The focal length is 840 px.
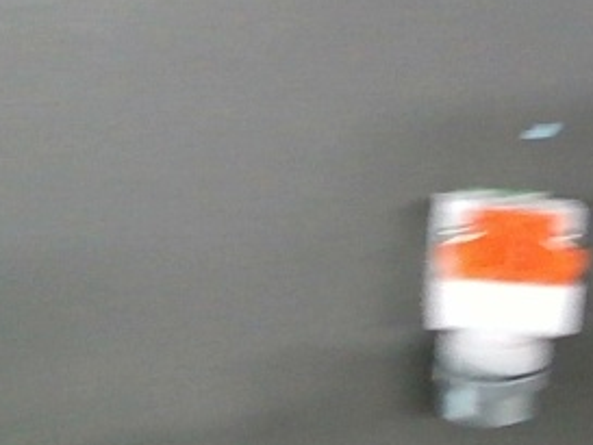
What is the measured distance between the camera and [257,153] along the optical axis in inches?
9.95

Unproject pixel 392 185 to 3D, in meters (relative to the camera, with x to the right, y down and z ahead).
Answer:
(0.029, -0.011, 0.250)

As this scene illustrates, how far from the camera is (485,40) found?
0.777 ft

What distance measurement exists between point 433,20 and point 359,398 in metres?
0.12

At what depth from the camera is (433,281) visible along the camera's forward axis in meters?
0.26

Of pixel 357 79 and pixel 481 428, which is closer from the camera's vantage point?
pixel 357 79

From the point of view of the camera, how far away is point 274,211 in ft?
0.84

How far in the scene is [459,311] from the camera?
0.751ft

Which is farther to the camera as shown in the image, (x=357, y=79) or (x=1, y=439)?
(x=1, y=439)

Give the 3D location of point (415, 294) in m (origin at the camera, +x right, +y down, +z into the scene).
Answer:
(0.037, 0.022, 0.257)

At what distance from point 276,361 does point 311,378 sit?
1.2cm

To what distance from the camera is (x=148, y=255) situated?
0.868ft

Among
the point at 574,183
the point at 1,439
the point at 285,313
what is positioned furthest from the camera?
the point at 1,439

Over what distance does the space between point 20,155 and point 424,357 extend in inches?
5.43

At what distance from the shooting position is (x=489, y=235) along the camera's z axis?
22.4 cm

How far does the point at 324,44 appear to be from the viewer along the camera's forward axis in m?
0.24

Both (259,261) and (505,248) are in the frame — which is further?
(259,261)

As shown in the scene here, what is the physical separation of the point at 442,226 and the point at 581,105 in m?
0.05

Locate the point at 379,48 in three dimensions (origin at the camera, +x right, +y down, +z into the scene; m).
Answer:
(0.024, -0.050, 0.241)

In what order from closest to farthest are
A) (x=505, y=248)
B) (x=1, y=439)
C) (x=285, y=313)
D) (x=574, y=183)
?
(x=505, y=248)
(x=574, y=183)
(x=285, y=313)
(x=1, y=439)

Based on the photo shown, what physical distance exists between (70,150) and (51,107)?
14 mm

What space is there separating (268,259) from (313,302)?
0.02 metres

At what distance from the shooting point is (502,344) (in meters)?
0.23
